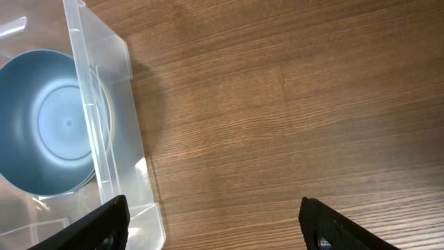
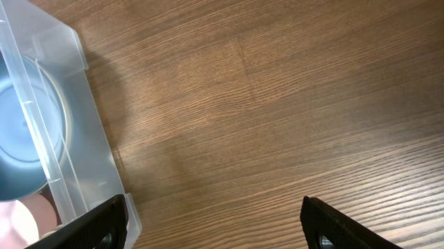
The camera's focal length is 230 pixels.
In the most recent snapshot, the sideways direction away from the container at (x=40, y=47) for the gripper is right.
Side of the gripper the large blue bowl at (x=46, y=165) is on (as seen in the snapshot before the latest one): left
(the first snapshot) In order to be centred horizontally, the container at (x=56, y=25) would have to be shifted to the right.
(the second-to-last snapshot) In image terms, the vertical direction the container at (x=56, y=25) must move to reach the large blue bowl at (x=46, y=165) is down.
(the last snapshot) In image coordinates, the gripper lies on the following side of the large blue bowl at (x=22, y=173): right.
